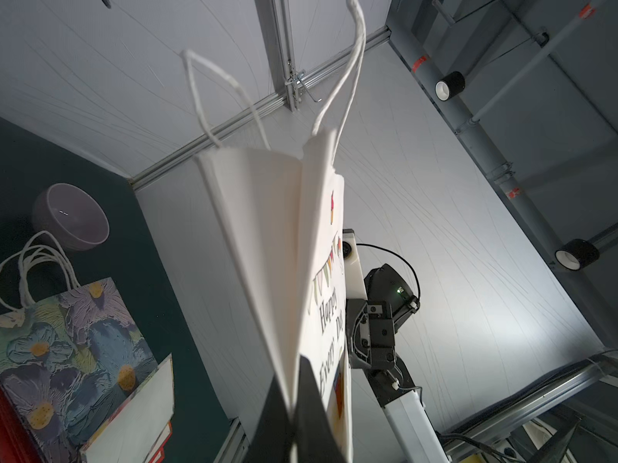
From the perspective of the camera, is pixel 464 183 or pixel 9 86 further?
pixel 464 183

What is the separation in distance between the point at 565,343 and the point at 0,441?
1086 millimetres

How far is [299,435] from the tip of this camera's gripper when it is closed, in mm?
33

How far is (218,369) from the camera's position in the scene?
730 mm

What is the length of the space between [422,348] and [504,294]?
0.261m

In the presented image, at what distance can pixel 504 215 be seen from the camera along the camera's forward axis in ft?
2.550

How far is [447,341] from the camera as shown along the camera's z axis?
2.412 feet

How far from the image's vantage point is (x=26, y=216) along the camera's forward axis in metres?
0.390

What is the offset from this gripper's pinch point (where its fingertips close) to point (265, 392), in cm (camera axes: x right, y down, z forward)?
(-11.8, 36.8, 62.6)

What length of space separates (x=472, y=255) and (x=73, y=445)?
88.9 centimetres

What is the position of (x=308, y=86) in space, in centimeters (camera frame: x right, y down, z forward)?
(-0.7, -45.0, 84.7)

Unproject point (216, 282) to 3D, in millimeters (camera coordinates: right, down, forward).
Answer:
(-278, 142, 764)

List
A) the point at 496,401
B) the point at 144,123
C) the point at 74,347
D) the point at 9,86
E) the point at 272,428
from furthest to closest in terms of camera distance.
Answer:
the point at 496,401
the point at 144,123
the point at 9,86
the point at 74,347
the point at 272,428

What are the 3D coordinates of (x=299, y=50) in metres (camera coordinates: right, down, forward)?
(-0.031, -0.484, 0.726)

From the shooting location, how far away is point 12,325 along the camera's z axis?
11.38 inches

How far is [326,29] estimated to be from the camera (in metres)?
0.720

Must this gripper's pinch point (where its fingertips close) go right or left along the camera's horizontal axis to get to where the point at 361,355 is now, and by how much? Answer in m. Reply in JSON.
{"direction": "right", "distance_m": 0.065}

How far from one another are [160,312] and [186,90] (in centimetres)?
52.0

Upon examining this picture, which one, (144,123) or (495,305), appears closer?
(144,123)

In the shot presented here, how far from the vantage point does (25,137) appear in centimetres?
45.6

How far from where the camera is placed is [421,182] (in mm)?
799

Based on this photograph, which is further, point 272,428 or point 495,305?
point 495,305

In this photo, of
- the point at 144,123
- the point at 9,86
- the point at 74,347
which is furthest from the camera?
the point at 144,123

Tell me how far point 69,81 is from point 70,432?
55.3 cm

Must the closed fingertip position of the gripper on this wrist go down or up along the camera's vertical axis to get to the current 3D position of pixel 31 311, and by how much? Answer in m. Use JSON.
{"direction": "down", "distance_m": 0.049}

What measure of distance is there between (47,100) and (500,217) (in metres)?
1.116

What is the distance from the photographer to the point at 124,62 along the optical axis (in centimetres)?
49.0
